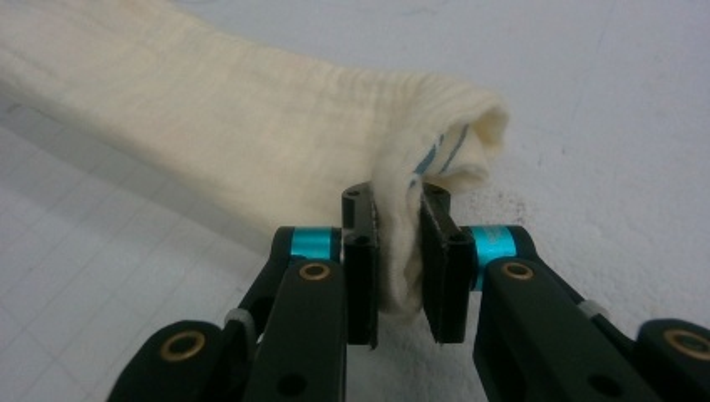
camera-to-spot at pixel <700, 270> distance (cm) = 10.3
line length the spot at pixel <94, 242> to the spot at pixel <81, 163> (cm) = 4.9
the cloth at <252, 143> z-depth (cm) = 12.6
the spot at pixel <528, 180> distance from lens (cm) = 12.7
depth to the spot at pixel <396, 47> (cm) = 17.7
